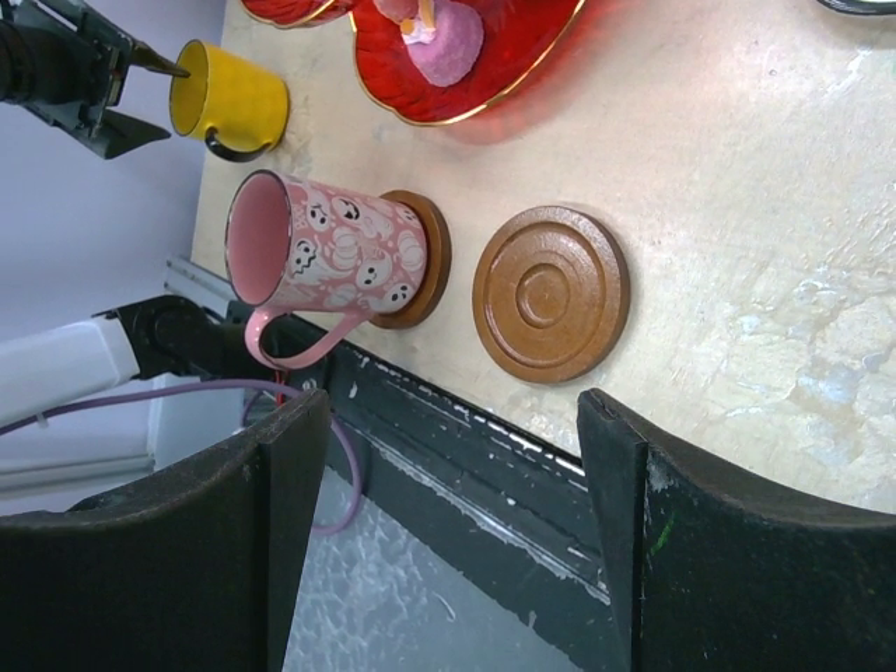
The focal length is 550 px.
(1) How much is the width of the yellow mug at (231, 104) in inches?
Solution: To fit around the yellow mug at (231, 104), the fingers should spread 4.5in.
(2) For a two-finger grasp, how wide is the pink mug at (312, 245) in inches?
Solution: For the pink mug at (312, 245), the width is 5.1in.
(3) What is the depth value of the pink mug at (312, 245) in inches?
Solution: Measured from the camera, the pink mug at (312, 245) is 13.0in away.
(4) Tell me how far into the scene the brown coaster at (552, 294) sits, measured from the camera. Give it in inches.
Solution: From the lens, the brown coaster at (552, 294) is about 13.4in away.
